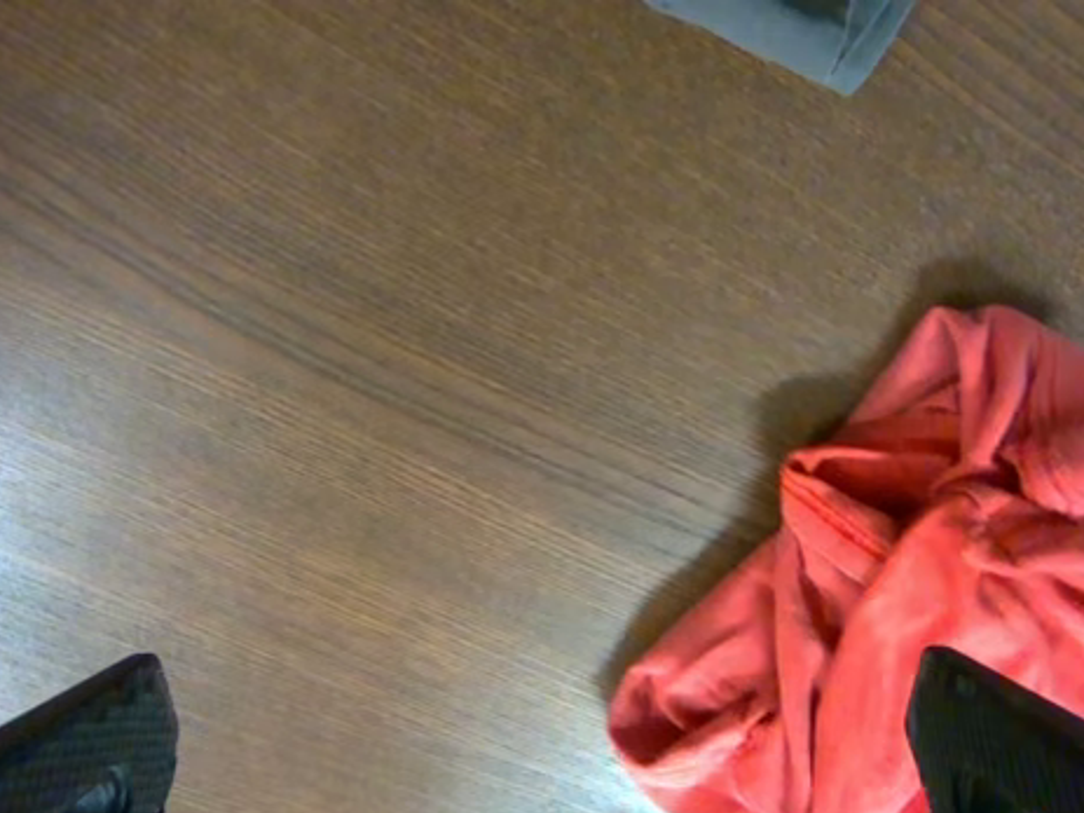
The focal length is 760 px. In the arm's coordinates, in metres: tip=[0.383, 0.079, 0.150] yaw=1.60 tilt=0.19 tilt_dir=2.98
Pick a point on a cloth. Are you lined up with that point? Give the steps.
Cloth: pixel (1021, 525)
Where the gripper would land: (527, 395)
Offset right in the picture ~ 0.151 m
Offset up in the picture ~ -0.033 m
Picture right, in the arm's axes = (cos(yaw), sin(yaw)) = (cos(1.60), sin(1.60)) = (-0.029, 1.000)
Picture up, in the arm's axes = (-sin(yaw), cos(yaw)) = (-1.000, -0.029)
Move = offset right * picture right + offset up * picture up = 0.151 * (-0.029, 1.000) + (-0.033) * (-1.000, -0.029) = (0.029, 0.152) m
Target = tip + move = (0.383, 0.079) + (0.029, 0.152) = (0.412, 0.231) m
Length of the move = sqrt(0.029**2 + 0.152**2) = 0.155 m
Lined up (within 0.02 m)? 0.155 >= 0.02, so no
